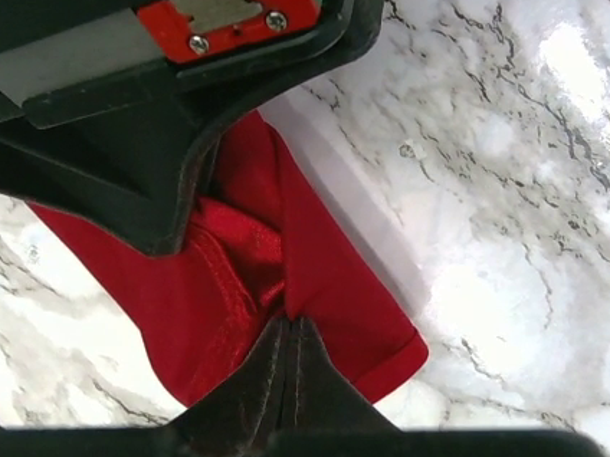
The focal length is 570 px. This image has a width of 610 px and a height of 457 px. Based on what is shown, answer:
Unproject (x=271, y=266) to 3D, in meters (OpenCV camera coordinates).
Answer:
(-0.009, 0.011, 0.159)

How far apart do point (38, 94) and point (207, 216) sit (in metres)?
0.082

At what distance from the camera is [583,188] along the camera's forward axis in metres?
0.153

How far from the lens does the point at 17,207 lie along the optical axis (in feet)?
0.658

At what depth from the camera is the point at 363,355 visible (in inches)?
6.12

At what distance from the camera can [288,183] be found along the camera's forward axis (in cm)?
15.6

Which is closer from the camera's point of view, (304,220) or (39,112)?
(39,112)

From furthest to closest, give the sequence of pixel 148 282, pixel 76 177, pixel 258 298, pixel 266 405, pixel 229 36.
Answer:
pixel 148 282
pixel 258 298
pixel 76 177
pixel 266 405
pixel 229 36

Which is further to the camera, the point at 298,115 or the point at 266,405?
the point at 298,115

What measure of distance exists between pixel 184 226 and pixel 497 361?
0.106 meters

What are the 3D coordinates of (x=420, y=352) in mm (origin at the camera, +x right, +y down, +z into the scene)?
(33, 36, 161)

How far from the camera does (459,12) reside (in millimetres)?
146

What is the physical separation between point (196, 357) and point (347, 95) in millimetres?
94

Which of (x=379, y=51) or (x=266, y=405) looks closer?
(x=266, y=405)

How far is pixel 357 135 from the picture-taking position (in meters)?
0.163

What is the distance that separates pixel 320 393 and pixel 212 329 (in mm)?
89

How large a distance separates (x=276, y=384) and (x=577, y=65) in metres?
0.111

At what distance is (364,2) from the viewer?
0.241 ft

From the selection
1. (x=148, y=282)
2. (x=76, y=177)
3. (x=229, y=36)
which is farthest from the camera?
(x=148, y=282)

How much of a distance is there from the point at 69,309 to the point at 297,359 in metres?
0.134

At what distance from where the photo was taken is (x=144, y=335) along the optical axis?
19.4 centimetres

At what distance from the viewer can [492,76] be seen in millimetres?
149

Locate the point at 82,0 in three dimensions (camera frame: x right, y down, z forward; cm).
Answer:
(-2.4, -2.5, 6.3)
